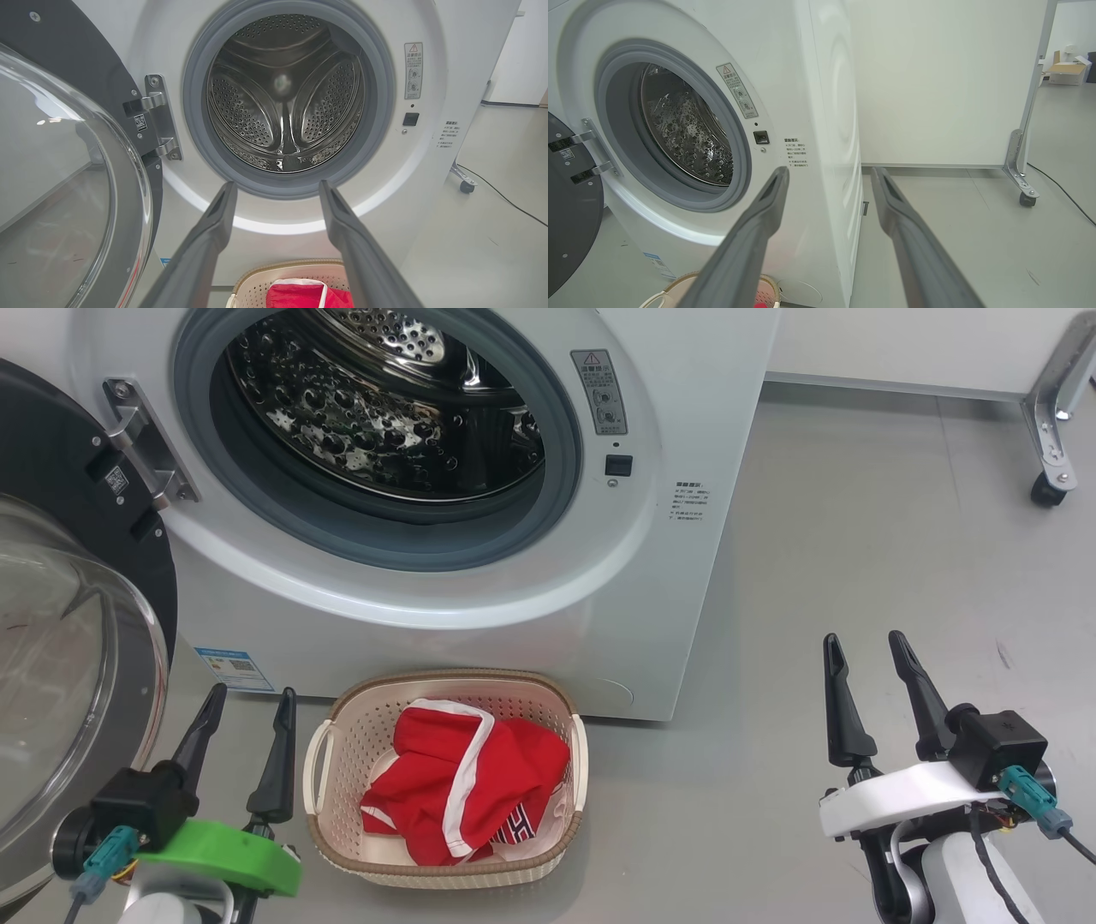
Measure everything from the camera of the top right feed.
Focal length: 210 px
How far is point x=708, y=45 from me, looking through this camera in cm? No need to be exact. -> 25 cm
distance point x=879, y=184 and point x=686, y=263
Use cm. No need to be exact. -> 57 cm
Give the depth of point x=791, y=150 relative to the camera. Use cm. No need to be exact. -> 27 cm
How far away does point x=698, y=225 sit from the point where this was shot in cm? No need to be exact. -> 42 cm
